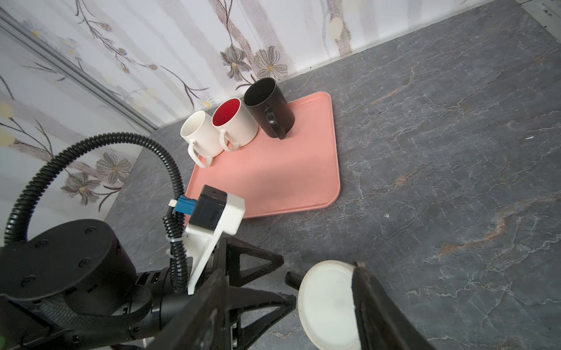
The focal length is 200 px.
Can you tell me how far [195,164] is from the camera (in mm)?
564

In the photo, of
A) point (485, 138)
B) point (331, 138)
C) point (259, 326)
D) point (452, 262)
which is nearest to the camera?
point (259, 326)

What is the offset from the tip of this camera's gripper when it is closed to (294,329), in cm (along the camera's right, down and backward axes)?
(1.0, 15.5, -17.5)

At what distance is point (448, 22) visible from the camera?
41.2cm

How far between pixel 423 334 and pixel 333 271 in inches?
4.87

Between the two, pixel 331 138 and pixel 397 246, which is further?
pixel 331 138

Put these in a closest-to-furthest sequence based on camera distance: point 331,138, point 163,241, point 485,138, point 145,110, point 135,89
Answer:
point 485,138 → point 331,138 → point 163,241 → point 135,89 → point 145,110

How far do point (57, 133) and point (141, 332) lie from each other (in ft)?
2.468

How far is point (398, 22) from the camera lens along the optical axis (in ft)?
1.560

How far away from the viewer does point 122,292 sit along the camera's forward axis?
171mm

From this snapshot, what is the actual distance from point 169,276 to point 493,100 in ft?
1.609

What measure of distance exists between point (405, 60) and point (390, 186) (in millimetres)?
275

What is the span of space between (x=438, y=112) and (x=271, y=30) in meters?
0.430

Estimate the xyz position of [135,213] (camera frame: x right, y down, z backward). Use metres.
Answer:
(-0.445, 0.125, -0.576)

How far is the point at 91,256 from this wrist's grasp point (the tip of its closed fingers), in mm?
155

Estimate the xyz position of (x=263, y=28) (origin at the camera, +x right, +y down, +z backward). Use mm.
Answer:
(-64, -344, -518)

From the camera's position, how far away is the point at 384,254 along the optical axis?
0.265 meters

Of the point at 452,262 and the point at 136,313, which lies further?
the point at 452,262

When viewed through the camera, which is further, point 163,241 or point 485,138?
point 163,241

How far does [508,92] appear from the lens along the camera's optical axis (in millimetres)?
296

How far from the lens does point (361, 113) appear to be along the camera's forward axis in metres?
0.395

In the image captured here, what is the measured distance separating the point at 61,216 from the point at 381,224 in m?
0.866

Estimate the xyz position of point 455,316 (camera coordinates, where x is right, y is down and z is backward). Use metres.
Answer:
(0.179, 0.149, -0.211)

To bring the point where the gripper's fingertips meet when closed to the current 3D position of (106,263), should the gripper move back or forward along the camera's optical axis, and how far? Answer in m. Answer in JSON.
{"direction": "forward", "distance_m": 0.055}

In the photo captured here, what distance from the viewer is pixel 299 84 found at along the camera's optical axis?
53.4 cm

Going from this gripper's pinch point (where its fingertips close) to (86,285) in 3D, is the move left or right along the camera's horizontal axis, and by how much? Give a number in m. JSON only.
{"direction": "left", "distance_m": 0.142}

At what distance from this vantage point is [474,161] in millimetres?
273
